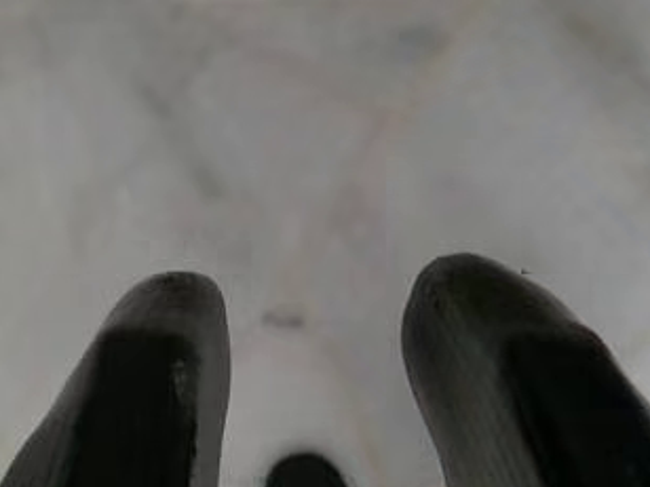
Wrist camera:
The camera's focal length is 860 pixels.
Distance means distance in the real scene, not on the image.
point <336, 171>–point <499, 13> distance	20.7 cm
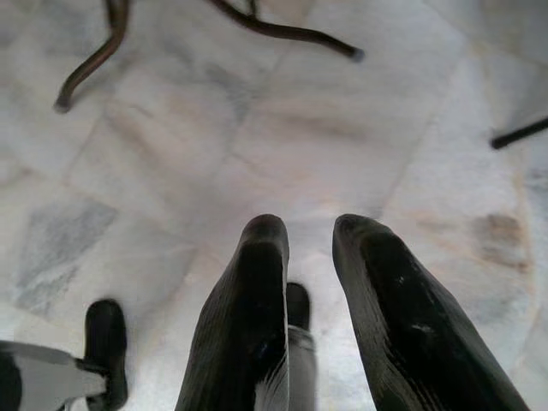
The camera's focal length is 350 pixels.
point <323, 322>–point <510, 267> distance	36.7 cm
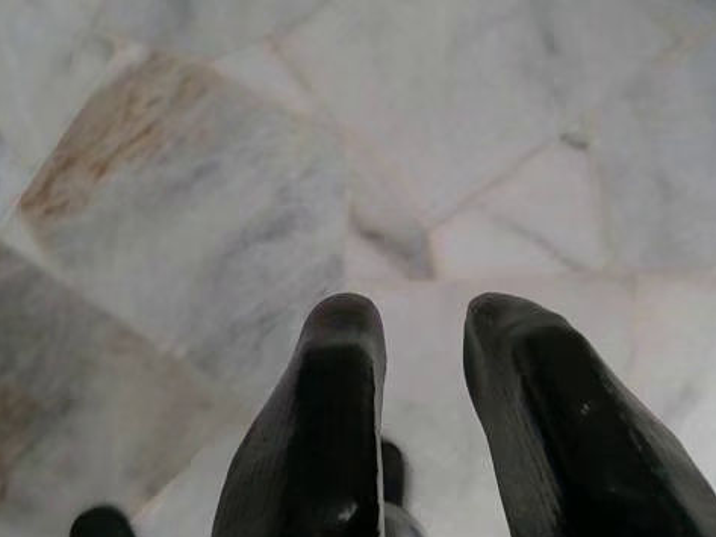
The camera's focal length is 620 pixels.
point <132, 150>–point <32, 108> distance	16.0 cm
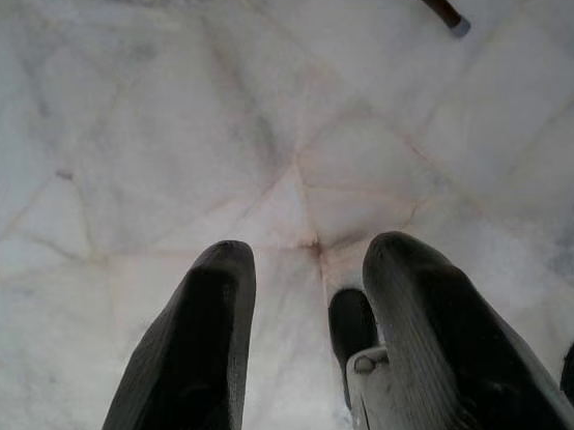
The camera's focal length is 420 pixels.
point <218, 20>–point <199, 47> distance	5.6 cm
